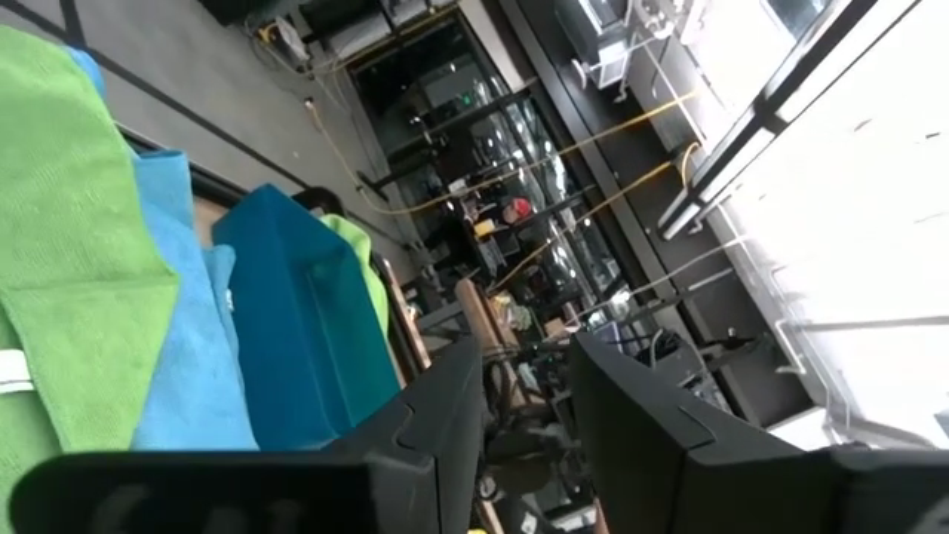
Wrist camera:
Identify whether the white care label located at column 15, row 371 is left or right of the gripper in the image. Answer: left
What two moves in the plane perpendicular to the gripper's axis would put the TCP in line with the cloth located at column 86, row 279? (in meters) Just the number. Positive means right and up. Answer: (-0.241, -0.044)
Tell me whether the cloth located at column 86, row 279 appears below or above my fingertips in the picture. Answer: above
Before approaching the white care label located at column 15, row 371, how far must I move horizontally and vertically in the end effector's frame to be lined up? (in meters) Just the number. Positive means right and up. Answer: (-0.237, -0.070)
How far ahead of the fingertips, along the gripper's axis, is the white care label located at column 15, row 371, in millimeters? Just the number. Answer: 104
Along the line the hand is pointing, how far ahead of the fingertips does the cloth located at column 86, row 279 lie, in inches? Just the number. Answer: 6.4
